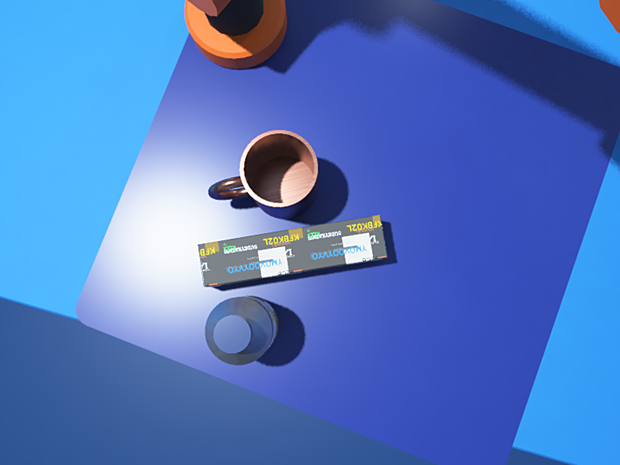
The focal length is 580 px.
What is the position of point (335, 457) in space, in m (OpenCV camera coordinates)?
(0.062, 0.534, 1.374)

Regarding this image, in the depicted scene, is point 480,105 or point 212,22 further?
point 480,105

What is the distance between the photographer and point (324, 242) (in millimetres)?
546

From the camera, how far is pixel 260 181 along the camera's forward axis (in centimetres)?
59.0

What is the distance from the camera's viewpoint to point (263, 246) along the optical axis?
0.547 meters

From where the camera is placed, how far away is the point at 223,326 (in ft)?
1.515

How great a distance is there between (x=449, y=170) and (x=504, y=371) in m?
0.208

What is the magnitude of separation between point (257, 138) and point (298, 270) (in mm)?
129

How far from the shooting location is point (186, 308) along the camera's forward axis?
0.583 meters

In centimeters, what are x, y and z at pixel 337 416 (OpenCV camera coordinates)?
(2.7, 18.1, 57.0)

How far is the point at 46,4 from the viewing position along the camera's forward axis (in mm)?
616

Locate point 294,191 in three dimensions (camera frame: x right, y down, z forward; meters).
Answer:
(-0.015, -0.041, 0.588)

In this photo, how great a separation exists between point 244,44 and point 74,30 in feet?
0.629

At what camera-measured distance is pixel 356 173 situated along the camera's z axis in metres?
0.593

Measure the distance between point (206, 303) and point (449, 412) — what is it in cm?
26.3

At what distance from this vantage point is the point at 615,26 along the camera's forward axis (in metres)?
0.314

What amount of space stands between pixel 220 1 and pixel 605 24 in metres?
0.408

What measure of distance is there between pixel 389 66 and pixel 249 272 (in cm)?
25.9

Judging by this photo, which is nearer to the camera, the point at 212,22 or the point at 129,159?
the point at 212,22

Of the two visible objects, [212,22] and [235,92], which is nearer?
[212,22]

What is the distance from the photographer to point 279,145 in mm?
547
